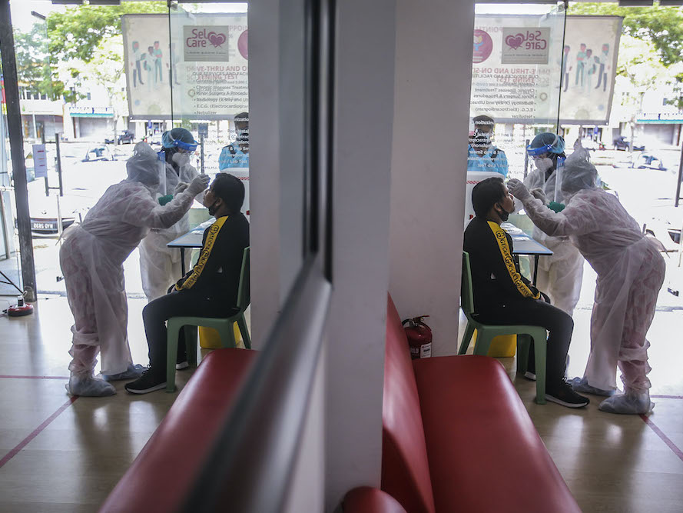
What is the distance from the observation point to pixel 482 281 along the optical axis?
3309 millimetres

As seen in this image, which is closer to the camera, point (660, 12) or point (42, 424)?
point (42, 424)

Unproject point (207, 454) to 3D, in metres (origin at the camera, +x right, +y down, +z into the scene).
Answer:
(-0.08, 0.12, 0.35)

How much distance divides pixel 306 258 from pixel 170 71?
4532 millimetres

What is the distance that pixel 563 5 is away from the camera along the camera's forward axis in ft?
16.0

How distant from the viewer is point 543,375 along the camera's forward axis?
3252mm

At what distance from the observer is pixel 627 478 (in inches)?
100

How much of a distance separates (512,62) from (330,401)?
14.0 ft

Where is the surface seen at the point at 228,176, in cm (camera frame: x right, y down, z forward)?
(-63, -45, 338)

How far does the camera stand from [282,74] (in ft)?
3.14

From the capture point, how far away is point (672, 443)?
2881 millimetres

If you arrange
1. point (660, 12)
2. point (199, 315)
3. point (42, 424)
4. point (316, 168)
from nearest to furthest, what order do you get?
1. point (316, 168)
2. point (42, 424)
3. point (199, 315)
4. point (660, 12)

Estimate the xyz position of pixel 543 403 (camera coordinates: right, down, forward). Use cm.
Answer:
(109, 79, 327)

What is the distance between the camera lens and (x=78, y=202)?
454 cm

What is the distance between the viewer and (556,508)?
5.06ft

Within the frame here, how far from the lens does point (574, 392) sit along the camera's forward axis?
10.6 ft

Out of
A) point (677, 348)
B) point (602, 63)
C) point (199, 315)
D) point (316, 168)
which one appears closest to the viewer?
point (316, 168)

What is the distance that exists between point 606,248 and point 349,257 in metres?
2.41

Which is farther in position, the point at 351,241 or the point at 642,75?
the point at 642,75

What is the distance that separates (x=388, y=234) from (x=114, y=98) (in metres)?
1.85

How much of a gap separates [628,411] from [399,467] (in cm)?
215

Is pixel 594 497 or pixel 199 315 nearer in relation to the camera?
pixel 594 497

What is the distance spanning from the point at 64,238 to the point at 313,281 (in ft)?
8.36
